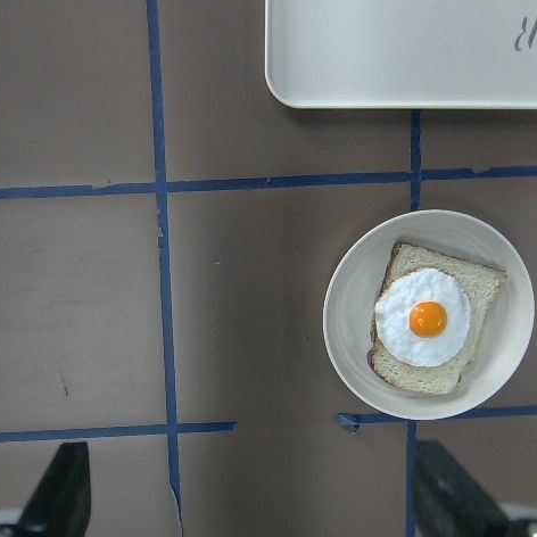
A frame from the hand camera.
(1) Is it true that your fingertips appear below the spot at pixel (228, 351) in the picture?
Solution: yes
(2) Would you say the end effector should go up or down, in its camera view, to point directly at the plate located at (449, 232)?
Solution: up
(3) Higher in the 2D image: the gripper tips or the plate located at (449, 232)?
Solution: the plate located at (449, 232)
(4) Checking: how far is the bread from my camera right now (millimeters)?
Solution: 494
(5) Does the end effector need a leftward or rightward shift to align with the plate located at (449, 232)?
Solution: right
